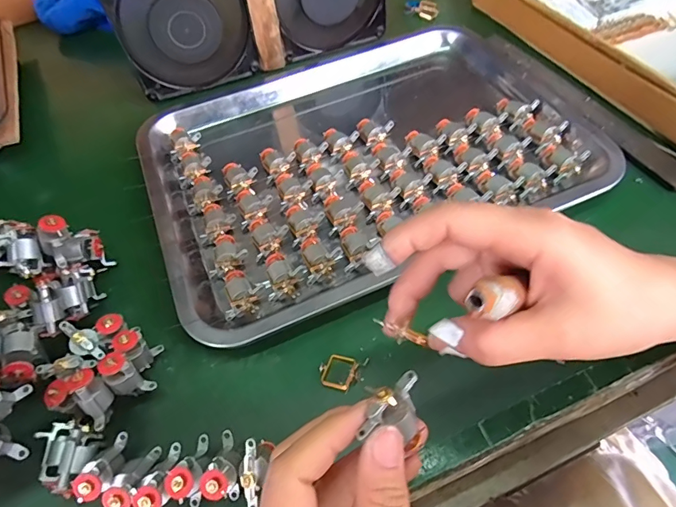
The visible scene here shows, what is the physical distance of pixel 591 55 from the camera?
1.299 feet

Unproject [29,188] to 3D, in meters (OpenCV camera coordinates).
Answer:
(-0.316, -0.067, 0.451)

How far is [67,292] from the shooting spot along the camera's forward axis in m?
0.285

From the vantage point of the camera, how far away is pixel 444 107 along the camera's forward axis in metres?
0.443

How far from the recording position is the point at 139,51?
40.8cm

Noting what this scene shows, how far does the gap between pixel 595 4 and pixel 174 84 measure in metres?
0.443

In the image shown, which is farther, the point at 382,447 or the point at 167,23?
the point at 167,23

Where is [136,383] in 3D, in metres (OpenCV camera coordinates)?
(-0.120, 0.077, 0.261)

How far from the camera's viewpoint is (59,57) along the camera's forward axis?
56.6 cm

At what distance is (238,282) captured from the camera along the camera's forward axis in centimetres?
30.2

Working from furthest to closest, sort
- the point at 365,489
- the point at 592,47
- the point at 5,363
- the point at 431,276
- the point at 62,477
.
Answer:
the point at 592,47, the point at 5,363, the point at 62,477, the point at 431,276, the point at 365,489

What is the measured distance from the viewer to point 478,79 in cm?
43.6

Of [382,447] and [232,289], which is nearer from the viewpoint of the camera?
[382,447]

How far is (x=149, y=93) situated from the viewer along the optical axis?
44.0 centimetres

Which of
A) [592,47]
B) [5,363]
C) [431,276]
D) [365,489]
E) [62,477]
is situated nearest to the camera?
[365,489]

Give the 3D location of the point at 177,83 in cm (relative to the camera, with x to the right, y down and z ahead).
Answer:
(-16.2, -17.2, 44.3)

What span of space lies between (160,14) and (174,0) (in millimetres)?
17

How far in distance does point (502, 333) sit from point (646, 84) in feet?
1.036

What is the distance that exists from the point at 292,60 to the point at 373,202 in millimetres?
232

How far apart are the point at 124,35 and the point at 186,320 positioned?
279 millimetres

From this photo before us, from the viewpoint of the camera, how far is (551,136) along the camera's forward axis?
1.174ft

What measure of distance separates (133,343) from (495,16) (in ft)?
1.618

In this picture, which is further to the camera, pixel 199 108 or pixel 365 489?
pixel 199 108
